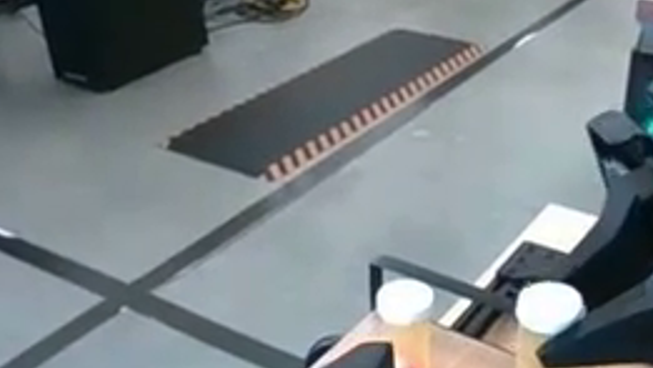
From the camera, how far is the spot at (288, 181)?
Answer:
The depth is 2.721 metres.
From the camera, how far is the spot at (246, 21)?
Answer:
The depth is 4.149 metres.
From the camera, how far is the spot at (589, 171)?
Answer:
The depth is 2.617 metres.
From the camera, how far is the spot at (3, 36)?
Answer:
The depth is 4.058 metres.
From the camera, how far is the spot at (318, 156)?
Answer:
The depth is 2.865 metres.
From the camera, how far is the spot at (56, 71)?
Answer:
The depth is 3.636 metres.
